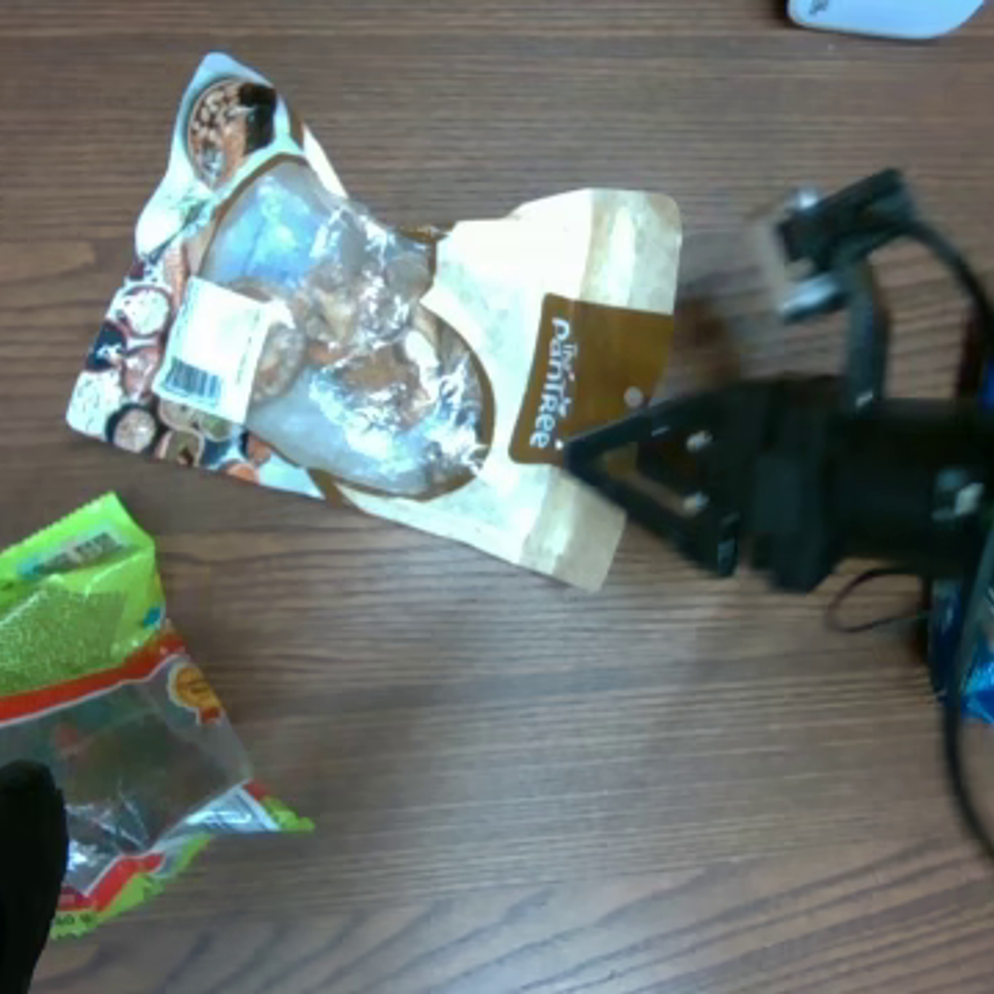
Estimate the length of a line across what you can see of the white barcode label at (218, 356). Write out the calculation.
Physical span ≈ 4.8 cm
Edge pixels: (199, 410), (241, 293)
Span in the image = √((241 - 199)² + (410 - 293)²) = 124 px
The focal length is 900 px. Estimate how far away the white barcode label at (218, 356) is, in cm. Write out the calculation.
Distance from the camera = focal length · physical span / span in the image = 900 · 4.8 / 124 = 34.8 cm
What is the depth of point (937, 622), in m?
0.404
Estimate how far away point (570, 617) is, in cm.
39.0
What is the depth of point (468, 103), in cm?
39.4
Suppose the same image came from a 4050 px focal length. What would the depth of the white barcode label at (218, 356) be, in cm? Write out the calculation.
Distance from the camera = focal length · physical span / span in the image = 4050 · 4.8 / 124 = 156.8 cm
